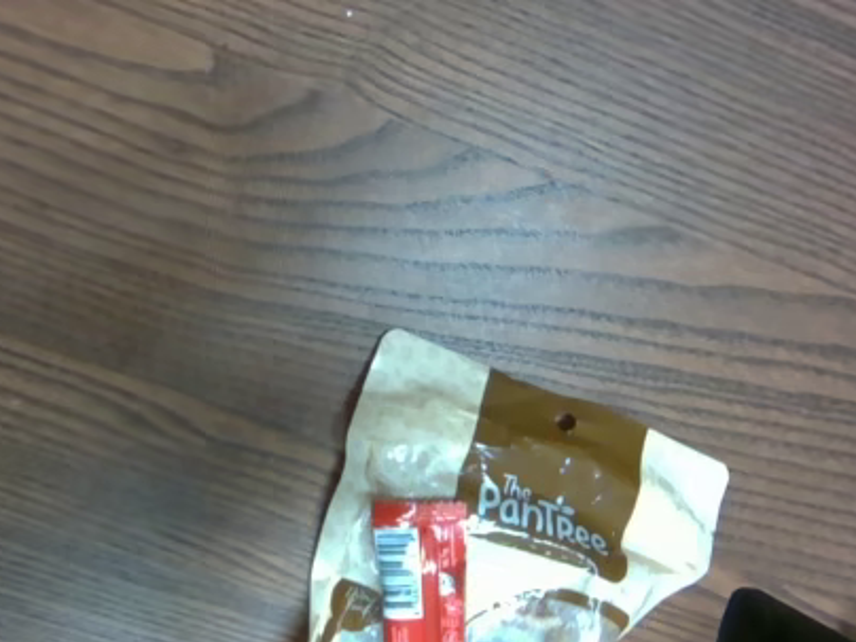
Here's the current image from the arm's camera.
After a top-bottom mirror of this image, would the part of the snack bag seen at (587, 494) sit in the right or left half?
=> right
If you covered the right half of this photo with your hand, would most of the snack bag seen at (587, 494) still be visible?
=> no
